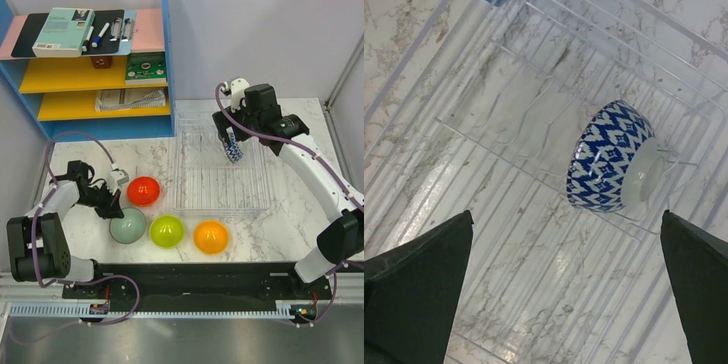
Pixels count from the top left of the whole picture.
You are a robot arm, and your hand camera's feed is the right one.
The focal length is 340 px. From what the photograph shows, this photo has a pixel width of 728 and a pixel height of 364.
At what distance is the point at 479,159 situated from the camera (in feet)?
1.321

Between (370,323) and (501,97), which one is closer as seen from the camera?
(370,323)

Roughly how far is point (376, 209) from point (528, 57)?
252mm

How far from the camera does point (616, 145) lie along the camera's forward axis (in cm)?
28.0

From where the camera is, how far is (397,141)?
402 millimetres

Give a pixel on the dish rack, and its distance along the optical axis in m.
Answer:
[520, 261], 0.398 m

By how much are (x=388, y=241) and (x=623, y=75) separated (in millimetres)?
343

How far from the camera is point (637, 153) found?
0.938 ft

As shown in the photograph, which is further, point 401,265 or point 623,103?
point 623,103

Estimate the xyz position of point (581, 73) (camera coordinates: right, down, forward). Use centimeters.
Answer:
(4.4, -13.4, 40.8)

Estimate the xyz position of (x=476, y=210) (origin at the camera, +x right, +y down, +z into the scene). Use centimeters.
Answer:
(-8.0, 3.3, 40.0)

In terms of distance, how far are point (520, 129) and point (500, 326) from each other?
23.1cm

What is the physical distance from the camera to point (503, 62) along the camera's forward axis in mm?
408

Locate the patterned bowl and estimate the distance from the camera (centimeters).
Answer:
[610,157], 28.0 centimeters

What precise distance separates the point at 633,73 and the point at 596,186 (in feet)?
0.639

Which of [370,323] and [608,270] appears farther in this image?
[608,270]

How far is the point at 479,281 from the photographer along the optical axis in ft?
1.301

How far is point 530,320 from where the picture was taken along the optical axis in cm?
39.5

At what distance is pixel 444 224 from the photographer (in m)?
0.135
